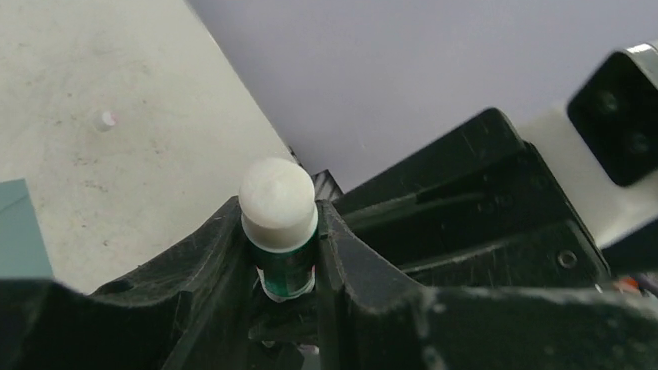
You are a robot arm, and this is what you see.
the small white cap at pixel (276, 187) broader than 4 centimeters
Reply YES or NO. NO
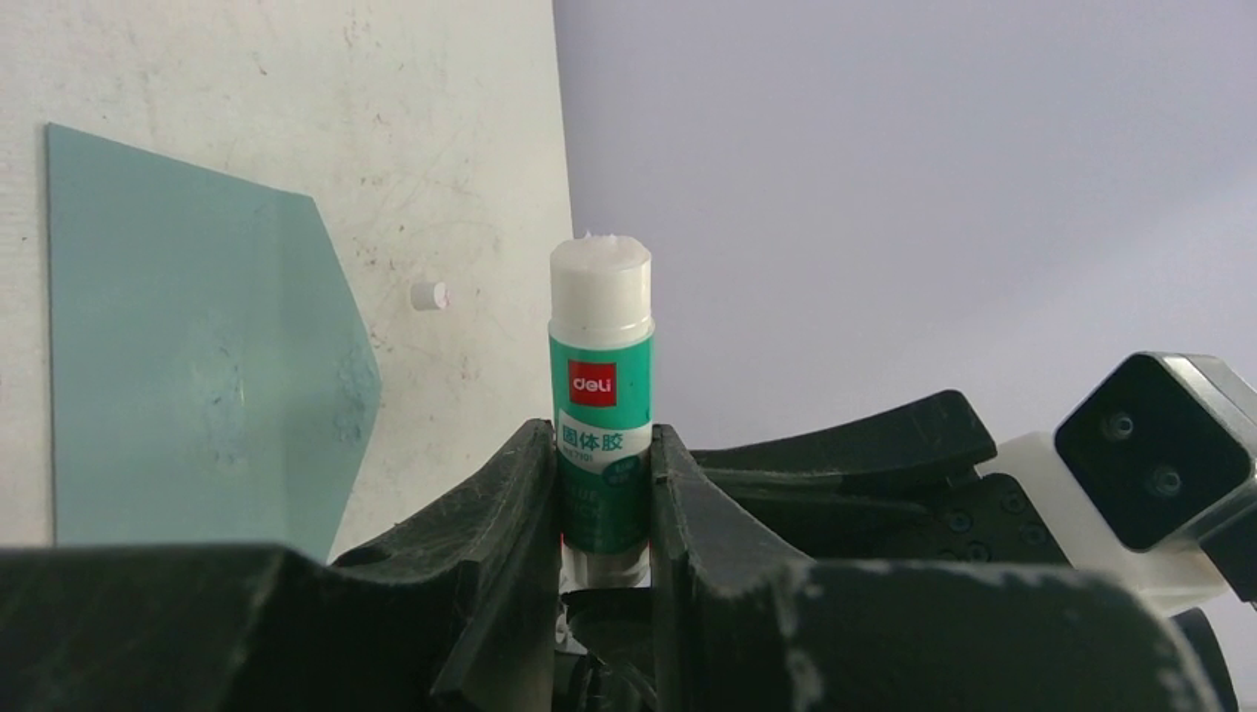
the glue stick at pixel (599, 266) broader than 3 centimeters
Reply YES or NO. NO
